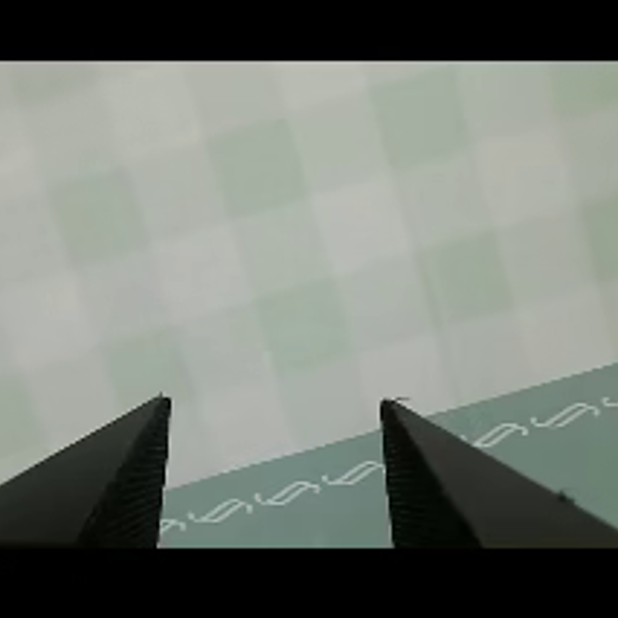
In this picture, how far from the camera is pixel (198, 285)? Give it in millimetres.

Close to 321 millimetres.

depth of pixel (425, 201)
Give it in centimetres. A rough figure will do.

32 centimetres or so.

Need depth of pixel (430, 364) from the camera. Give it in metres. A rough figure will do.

About 0.33 metres.

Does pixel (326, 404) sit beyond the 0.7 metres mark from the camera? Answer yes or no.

no

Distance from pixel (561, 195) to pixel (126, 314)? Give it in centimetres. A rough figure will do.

Close to 21 centimetres.

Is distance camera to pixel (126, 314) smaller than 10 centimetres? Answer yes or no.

no

